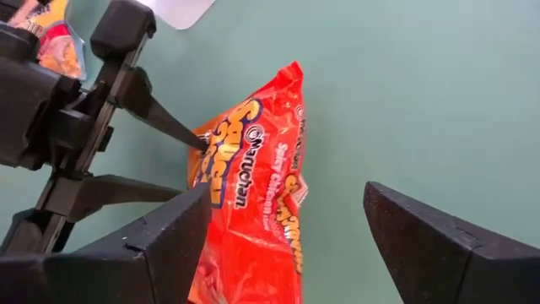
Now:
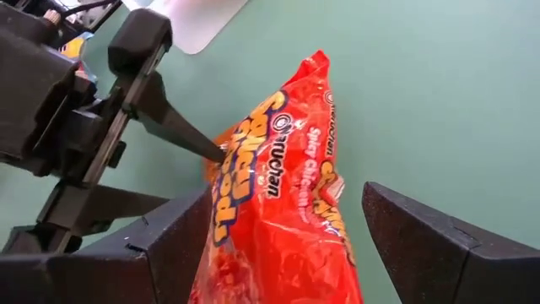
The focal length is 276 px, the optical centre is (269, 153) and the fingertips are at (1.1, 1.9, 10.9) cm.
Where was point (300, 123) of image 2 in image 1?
[270, 138]
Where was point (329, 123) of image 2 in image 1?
[297, 139]
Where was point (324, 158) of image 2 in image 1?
[289, 172]
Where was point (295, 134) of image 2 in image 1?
[264, 149]
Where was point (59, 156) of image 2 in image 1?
[50, 150]
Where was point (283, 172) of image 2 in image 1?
[251, 183]
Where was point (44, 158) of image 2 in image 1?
[36, 153]
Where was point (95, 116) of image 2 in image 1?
[82, 115]
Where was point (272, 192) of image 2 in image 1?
[240, 203]
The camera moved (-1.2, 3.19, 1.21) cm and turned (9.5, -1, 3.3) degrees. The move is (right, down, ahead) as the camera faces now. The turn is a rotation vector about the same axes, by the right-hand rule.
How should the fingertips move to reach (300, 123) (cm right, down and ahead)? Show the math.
Same point in image 1: (270, 138)
Lens distortion: small
Without the rotation = (270, 138) rotated by (-9.5, 1, -3.3) degrees = (275, 184)
Disparity in y = 184 - 123 = 61 px
Pixels from centre = 184 - 153 = 31 px
Depth = (focal length * move down - pixels from centre * move ahead) / disparity = (276 * 3.19 - 31 * 1.21) / 61 = (880.44 - 37.51) / 61 = 842.93 / 61 = 13.8 cm
Right of the camera = (x - centre x) * depth / focal length = (300 - 269) * 13.8 / 276 = 1.6 cm
Down from the camera = (y - centre y) * depth / focal length = (123 - 153) * 13.8 / 276 = -1.5 cm
Offset = (right, down, depth) - fingertips = (1.6, -1.5, 13.8) - (1.1, 1.9, 10.9) = (0.5, -3.4, 2.9) cm
Between the fingers? no
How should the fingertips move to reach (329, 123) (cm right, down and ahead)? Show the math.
Same point in image 1: (297, 139)
Lens distortion: small
Without the rotation = (297, 139) rotated by (-9.5, 1, -3.3) degrees = (303, 183)
Disparity in y = 183 - 123 = 60 px
Pixels from centre = 183 - 153 = 30 px
Depth = (focal length * move down - pixels from centre * move ahead) / disparity = (276 * 3.19 - 30 * 1.21) / 60 = (880.44 - 36.3) / 60 = 844.14 / 60 = 14.1 cm
Right of the camera = (x - centre x) * depth / focal length = (329 - 269) * 14.1 / 276 = 3.1 cm
Down from the camera = (y - centre y) * depth / focal length = (123 - 153) * 14.1 / 276 = -1.5 cm
Offset = (right, down, depth) - fingertips = (3.1, -1.5, 14.1) - (1.1, 1.9, 10.9) = (2.0, -3.4, 3.2) cm
Between the fingers? no
